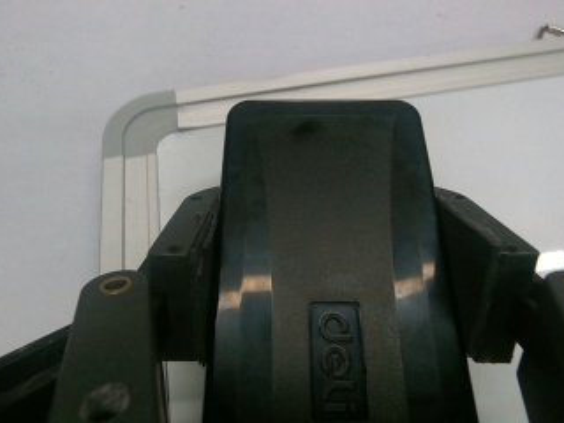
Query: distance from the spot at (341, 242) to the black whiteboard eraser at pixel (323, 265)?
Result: About 7 millimetres
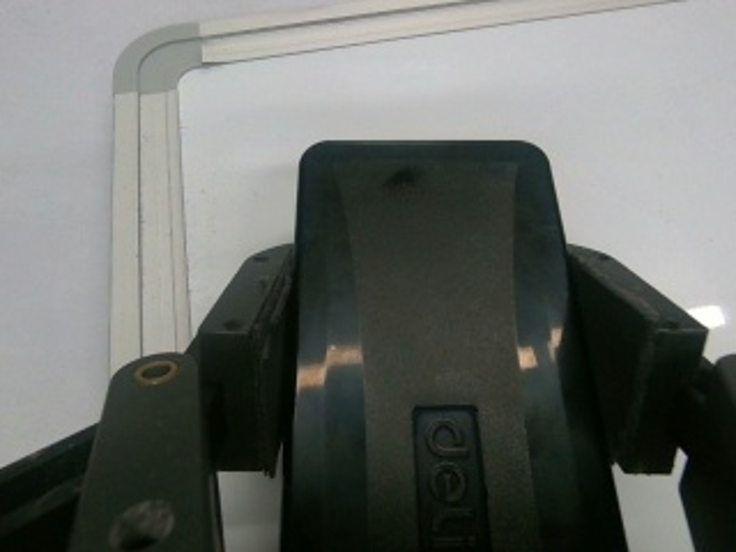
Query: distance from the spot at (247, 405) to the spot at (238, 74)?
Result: About 108 millimetres
